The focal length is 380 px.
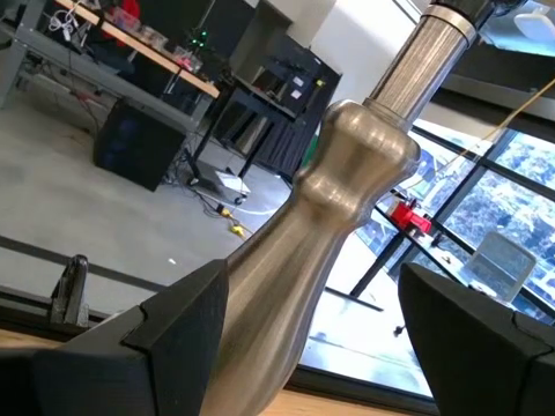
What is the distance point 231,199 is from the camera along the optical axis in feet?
10.984

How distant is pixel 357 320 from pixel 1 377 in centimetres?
298.4

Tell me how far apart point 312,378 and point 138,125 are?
2.393m

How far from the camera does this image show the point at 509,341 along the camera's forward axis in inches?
2.45

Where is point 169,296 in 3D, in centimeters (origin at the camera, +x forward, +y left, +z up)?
(7.9, 2.3, -1.9)

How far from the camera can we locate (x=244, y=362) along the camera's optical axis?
142 mm

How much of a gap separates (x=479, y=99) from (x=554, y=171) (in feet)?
3.745

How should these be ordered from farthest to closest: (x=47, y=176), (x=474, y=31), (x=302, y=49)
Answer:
(x=302, y=49), (x=47, y=176), (x=474, y=31)

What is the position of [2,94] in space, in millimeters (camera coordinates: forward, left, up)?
(2351, 1738, 720)

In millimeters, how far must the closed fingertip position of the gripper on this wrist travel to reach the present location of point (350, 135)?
51

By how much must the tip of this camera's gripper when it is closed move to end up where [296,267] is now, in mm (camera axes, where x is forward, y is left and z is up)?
(33, 3, -2)

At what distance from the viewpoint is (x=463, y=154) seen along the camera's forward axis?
13.514 feet

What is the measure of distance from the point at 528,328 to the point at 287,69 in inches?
128.93

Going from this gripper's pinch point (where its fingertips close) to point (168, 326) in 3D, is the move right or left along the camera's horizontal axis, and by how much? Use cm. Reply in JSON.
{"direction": "left", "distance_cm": 2.9}

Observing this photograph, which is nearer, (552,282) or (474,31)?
(474,31)

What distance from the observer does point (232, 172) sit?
12.740ft

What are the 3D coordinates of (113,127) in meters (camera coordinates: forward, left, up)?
(2.423, 1.061, 0.521)

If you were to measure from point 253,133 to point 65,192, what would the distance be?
1918 millimetres

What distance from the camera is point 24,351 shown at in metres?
0.035

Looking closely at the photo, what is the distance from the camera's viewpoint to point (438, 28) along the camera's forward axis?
12.5 cm

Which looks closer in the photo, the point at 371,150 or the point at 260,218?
the point at 371,150

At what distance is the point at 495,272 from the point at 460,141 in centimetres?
202.4

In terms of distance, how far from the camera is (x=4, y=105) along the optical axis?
2.450m

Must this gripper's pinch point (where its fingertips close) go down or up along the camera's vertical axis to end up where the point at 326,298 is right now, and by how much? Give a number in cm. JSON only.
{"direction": "down", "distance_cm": 67.0}

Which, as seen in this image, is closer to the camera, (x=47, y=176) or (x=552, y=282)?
(x=47, y=176)

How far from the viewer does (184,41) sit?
2.819 m

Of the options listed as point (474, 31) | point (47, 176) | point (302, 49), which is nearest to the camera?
point (474, 31)
